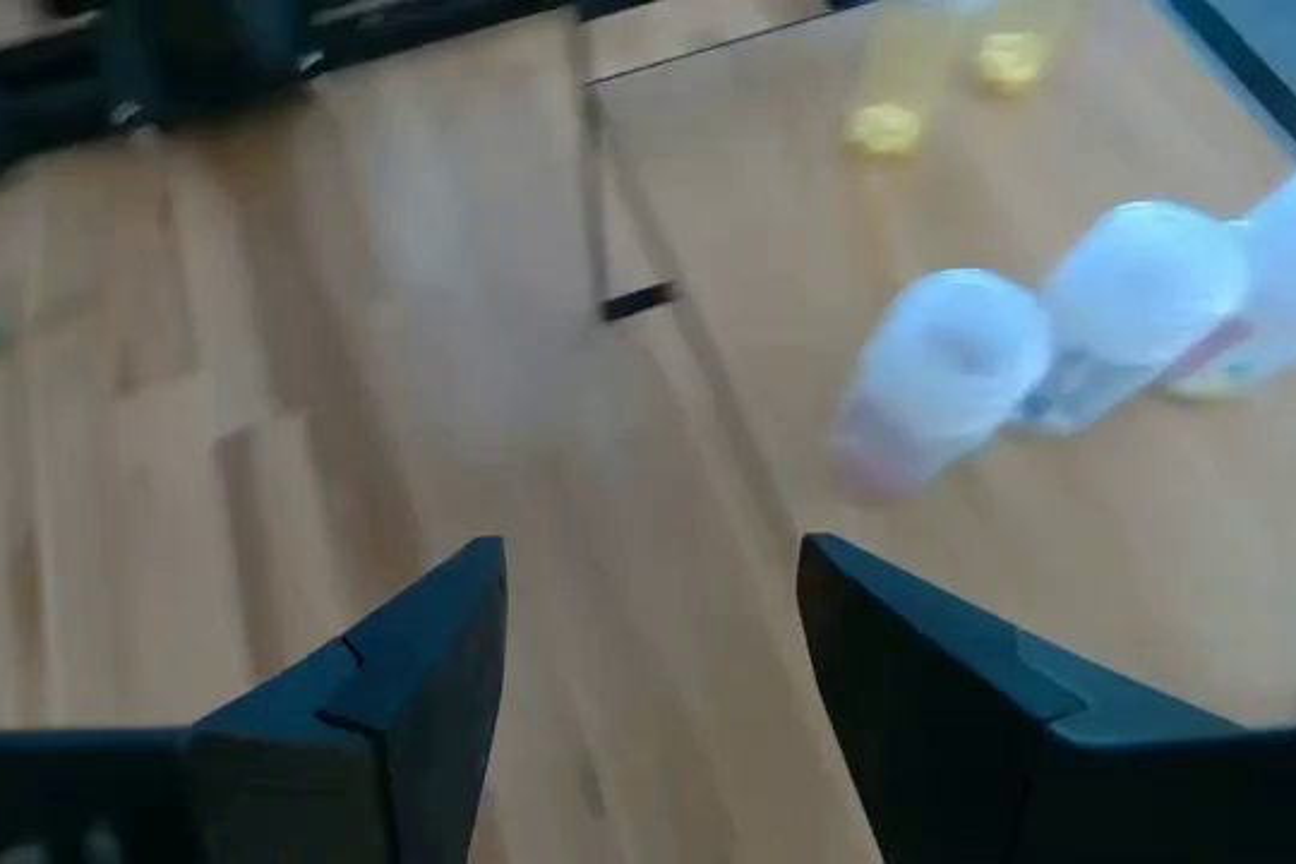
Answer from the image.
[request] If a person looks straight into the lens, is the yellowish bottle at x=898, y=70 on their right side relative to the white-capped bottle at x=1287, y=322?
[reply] yes
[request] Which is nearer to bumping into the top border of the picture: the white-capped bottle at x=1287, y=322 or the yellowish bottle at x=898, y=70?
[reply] the yellowish bottle
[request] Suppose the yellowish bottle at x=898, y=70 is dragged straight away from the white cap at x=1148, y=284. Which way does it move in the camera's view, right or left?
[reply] left
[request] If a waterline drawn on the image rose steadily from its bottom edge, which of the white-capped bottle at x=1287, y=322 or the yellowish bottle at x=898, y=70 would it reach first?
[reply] the white-capped bottle
